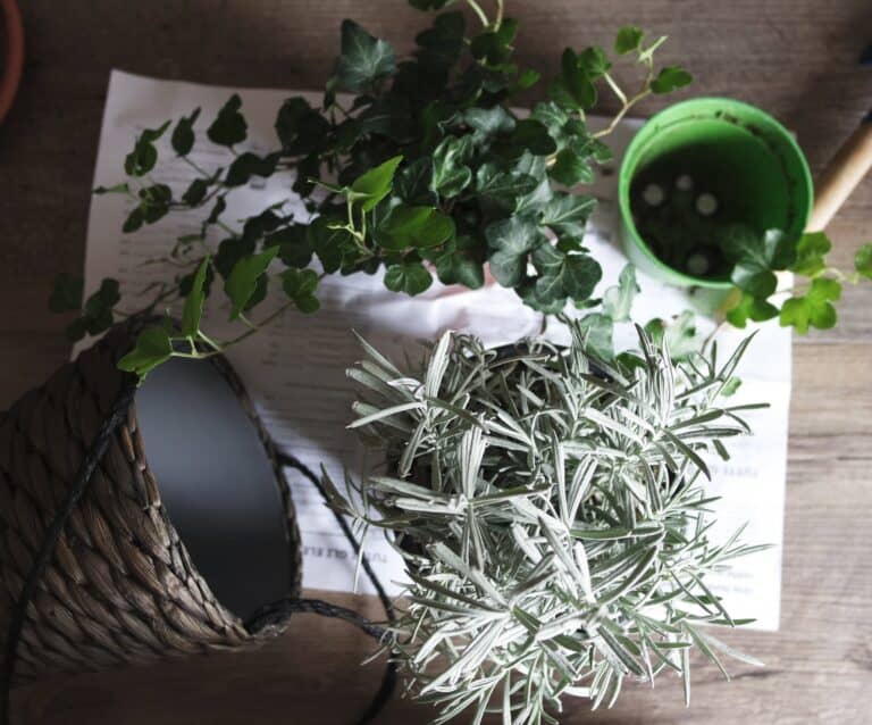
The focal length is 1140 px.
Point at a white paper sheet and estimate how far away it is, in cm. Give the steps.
Position in the image: (397, 322)
Edge pixels: (97, 197), (778, 509)
Span in pixels = sqrt((778 - 97)**2 + (509 - 197)**2) = 749 px
True span ~ 44.6 cm
Distance from the camera = focal length * true span / span in pixels = 1140 * 44.6 / 749 = 67.9 cm
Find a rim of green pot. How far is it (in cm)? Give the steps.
Position in the image: (647, 139)
Edge pixels: (629, 234), (772, 116)
Span in pixels = sqrt((772 - 629)**2 + (234 - 116)**2) = 185 px
True span ~ 10.4 cm
Distance from the camera = focal length * true span / span in pixels = 1140 * 10.4 / 185 = 64.1 cm
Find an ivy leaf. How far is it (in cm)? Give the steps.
Position in the image: (194, 301)
Edge pixels: (186, 336), (204, 257)
Span in pixels = sqrt((204 - 186)**2 + (336 - 257)**2) = 81 px
True span ~ 3.5 cm
Distance from the camera = focal length * true span / span in pixels = 1140 * 3.5 / 81 = 49.3 cm
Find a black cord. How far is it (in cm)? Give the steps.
Position in the image: (344, 528)
Edge pixels: (283, 451), (394, 619)
Span in pixels = sqrt((394 - 283)**2 + (619 - 451)**2) = 201 px
True span ~ 11.7 cm
Distance from the camera = focal length * true span / span in pixels = 1140 * 11.7 / 201 = 66.4 cm
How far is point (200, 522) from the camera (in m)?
0.634
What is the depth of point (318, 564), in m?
0.672
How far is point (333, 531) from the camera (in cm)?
67.4
